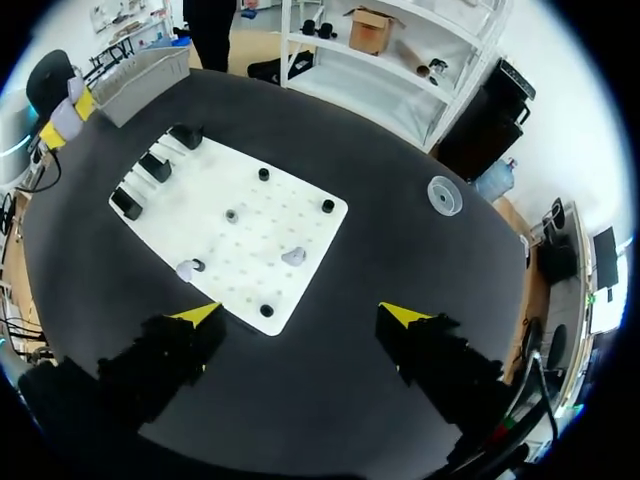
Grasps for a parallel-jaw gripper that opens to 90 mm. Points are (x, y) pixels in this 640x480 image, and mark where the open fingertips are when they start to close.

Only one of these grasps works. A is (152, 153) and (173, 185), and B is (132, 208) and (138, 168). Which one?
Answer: A

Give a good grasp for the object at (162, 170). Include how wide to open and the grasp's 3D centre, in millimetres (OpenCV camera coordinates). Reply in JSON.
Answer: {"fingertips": [[145, 194], [171, 151]], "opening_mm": 71, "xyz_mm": [-193, -80, 215]}

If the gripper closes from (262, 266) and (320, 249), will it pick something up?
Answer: Yes

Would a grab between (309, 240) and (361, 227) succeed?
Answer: No

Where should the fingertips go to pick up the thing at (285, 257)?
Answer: [[270, 258], [312, 265]]

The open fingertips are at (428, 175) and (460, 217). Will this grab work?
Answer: Yes

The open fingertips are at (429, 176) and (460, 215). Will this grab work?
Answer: Yes

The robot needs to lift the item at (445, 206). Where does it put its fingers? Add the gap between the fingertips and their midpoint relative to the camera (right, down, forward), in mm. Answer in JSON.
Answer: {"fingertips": [[427, 174], [460, 218]], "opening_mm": 83, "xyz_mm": [201, -54, 261]}

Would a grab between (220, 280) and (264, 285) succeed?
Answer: No

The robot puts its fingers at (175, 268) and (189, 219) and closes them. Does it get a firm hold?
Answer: No

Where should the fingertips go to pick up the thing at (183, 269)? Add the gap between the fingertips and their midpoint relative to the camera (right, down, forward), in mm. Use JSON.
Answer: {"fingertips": [[172, 267], [219, 279]], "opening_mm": 54, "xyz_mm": [-108, 38, 179]}

